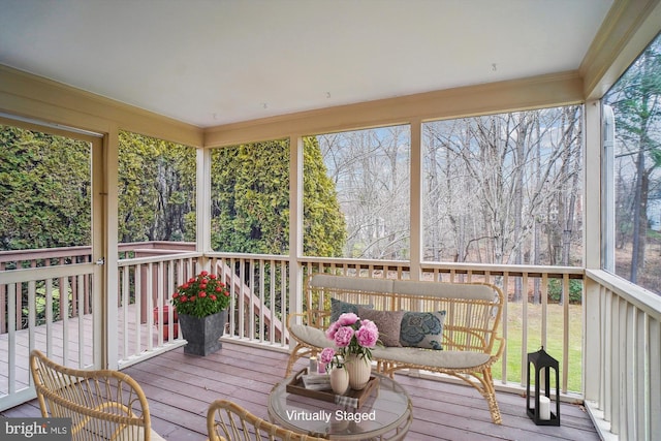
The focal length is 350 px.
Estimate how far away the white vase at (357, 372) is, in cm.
196.7
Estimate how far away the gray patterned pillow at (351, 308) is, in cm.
306.1
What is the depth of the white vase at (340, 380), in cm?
190.9
